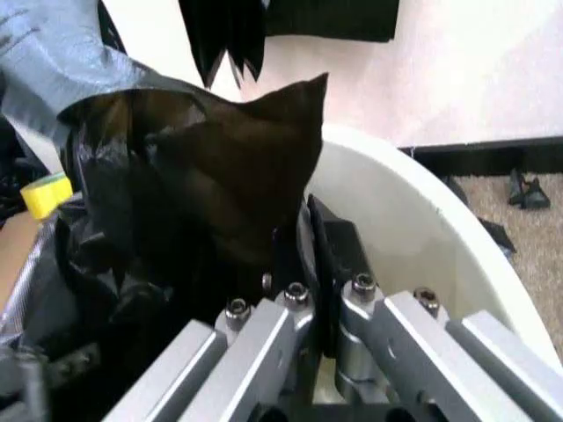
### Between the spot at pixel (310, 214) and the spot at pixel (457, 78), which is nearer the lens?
The spot at pixel (310, 214)

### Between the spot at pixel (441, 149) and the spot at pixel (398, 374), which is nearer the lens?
The spot at pixel (398, 374)

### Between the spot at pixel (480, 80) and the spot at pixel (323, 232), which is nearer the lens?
The spot at pixel (323, 232)

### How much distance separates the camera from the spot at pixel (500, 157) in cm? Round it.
About 45 cm

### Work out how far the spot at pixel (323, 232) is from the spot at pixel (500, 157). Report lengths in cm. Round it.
About 48 cm

